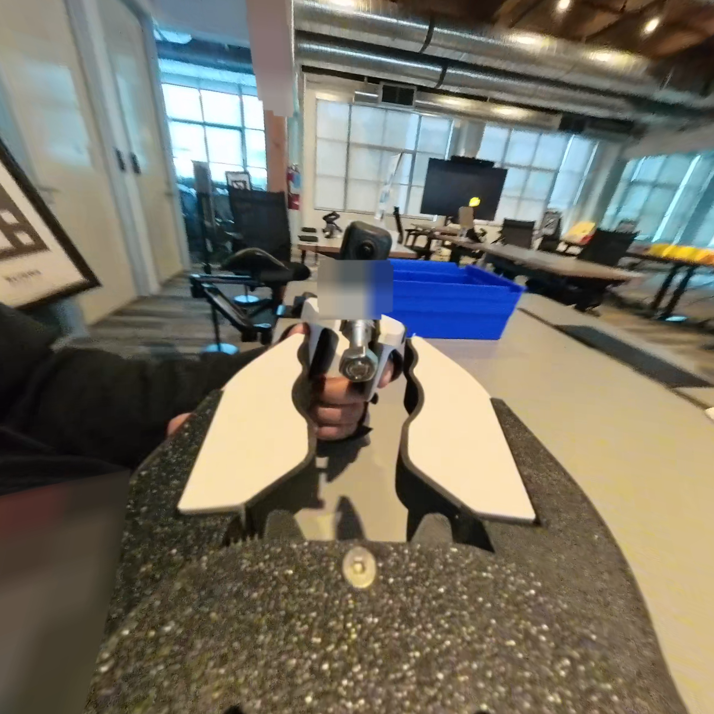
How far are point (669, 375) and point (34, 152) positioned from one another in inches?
118.64

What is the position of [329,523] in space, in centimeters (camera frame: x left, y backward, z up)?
(2.0, -21.4, -11.9)

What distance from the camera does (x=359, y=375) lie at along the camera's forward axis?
0.146 m

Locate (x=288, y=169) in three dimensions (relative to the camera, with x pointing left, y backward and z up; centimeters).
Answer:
(60.3, -261.7, 163.6)

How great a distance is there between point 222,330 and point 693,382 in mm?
2442

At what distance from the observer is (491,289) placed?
1.616 ft

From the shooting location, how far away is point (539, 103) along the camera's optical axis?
178.61 inches

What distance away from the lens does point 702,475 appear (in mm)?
292

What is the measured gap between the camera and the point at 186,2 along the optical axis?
2974 mm

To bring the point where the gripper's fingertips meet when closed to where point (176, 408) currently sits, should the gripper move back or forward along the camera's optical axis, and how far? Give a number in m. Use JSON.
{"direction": "forward", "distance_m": 0.120}

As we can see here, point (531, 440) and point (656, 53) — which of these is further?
point (656, 53)

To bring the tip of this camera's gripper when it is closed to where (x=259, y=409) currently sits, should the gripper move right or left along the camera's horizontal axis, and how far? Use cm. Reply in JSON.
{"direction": "left", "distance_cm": 2.7}

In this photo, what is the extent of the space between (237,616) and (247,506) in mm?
20

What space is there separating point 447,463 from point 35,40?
3235 mm

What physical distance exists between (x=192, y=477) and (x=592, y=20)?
19.352 ft

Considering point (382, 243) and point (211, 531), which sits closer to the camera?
point (211, 531)

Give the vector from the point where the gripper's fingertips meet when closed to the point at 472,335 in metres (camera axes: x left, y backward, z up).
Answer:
(-0.210, -0.400, 0.029)

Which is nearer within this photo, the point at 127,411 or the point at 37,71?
the point at 127,411

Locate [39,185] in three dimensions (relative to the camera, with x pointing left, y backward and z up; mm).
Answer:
(1900, -1796, 1027)

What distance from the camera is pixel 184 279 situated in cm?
355.1

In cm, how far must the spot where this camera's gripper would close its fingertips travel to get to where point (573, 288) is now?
310.8

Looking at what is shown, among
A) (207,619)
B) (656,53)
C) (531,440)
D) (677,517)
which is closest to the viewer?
(207,619)

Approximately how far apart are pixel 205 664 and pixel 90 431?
274 millimetres

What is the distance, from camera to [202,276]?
54.4 centimetres

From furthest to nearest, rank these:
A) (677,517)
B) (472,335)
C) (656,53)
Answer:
(656,53)
(472,335)
(677,517)

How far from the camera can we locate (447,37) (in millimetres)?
3543

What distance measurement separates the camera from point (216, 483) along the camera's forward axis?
0.065 m
